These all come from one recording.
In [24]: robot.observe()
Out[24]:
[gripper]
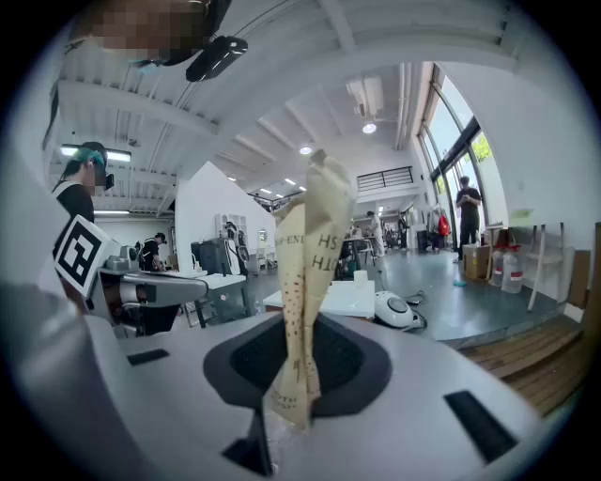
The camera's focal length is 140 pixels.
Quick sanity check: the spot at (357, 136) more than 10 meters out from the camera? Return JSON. {"answer": false}
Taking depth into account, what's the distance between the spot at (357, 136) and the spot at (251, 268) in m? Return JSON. {"answer_m": 7.90}
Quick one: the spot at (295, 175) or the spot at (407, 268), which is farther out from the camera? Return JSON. {"answer": "spot at (295, 175)"}
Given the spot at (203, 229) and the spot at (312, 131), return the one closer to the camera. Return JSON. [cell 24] {"answer": "spot at (203, 229)"}
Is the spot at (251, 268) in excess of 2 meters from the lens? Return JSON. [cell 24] {"answer": true}
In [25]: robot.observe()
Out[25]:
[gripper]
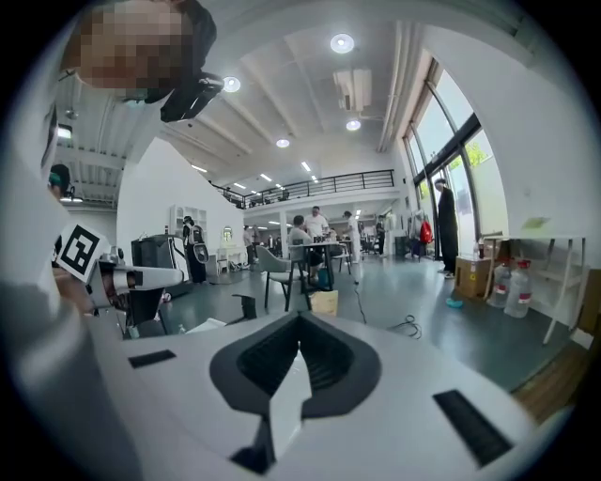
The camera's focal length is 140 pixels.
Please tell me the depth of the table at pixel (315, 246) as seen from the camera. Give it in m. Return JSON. {"answer_m": 2.12}
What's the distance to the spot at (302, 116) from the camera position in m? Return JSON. {"answer_m": 5.05}
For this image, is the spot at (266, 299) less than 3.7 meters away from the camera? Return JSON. {"answer": true}
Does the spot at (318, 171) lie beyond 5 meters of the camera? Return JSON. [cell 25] {"answer": true}
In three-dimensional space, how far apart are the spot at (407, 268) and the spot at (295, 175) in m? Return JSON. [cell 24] {"answer_m": 7.39}
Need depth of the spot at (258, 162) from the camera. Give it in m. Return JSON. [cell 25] {"answer_m": 7.14}
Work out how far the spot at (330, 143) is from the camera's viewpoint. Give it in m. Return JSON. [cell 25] {"answer_m": 6.11}
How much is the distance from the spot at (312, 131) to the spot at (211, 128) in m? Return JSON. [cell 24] {"answer_m": 6.09}
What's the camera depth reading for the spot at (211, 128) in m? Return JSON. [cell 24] {"answer_m": 1.48}
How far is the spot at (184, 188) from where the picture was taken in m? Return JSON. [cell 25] {"answer_m": 3.09}
